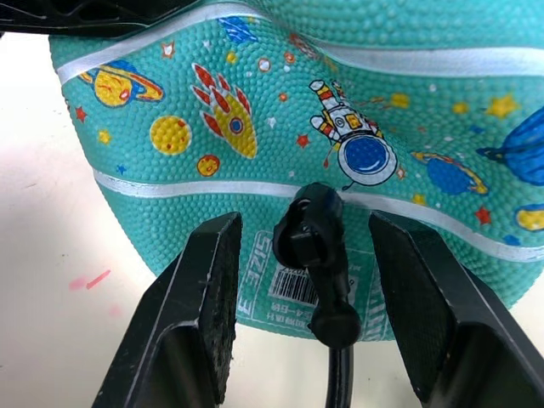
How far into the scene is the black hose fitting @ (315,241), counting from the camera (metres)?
0.08 m.

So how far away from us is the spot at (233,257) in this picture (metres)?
0.09 m.

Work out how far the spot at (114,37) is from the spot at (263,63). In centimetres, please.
5 cm.

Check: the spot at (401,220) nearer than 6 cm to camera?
No.

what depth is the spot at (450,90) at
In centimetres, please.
7 cm.

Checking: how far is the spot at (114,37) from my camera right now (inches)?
4 in.

